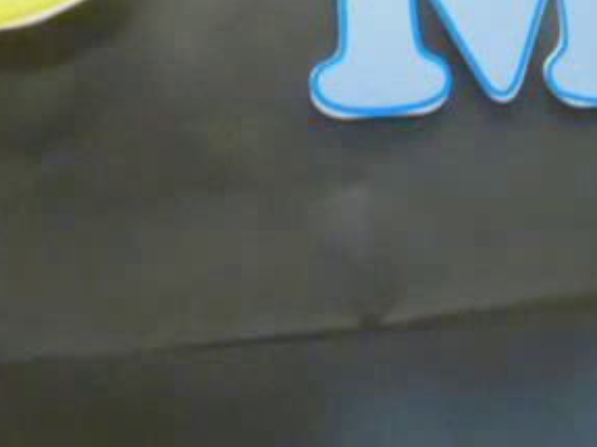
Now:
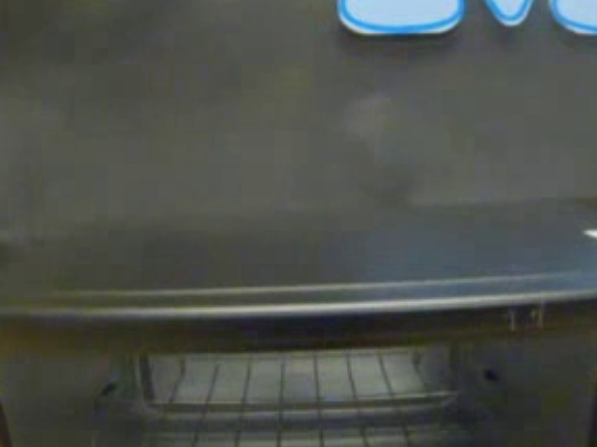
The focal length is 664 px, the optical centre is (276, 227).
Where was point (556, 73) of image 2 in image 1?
[552, 151]
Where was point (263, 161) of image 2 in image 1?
[230, 264]
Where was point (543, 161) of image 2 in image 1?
[542, 250]
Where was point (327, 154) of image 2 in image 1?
[303, 255]
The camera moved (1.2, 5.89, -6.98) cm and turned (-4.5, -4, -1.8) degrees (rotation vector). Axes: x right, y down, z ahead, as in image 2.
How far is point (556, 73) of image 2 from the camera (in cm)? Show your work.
Match in image 1: (552, 151)
Lens distortion: too large to triangulate
Depth ≈ 58.0 cm
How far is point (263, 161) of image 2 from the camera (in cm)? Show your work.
Match in image 1: (230, 264)
Lens distortion: too large to triangulate
Depth ≈ 59.4 cm
